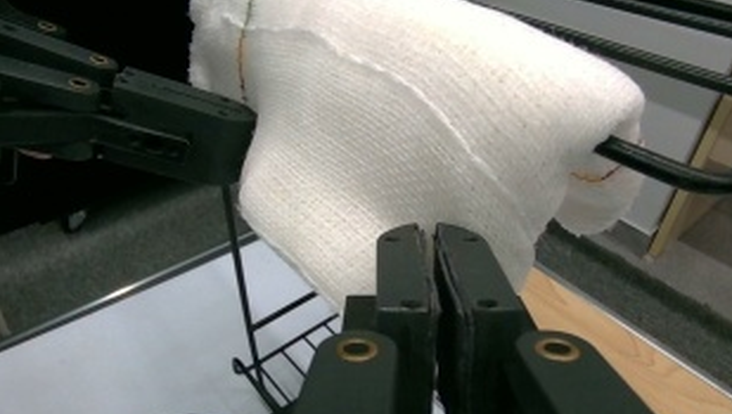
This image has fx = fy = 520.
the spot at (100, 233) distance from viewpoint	1.46 meters
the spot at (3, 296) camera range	1.26 meters
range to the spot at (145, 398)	0.35 meters
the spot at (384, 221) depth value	0.12 meters
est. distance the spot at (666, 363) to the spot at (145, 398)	0.39 meters
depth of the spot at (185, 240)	1.46 meters
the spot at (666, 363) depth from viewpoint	0.40 meters
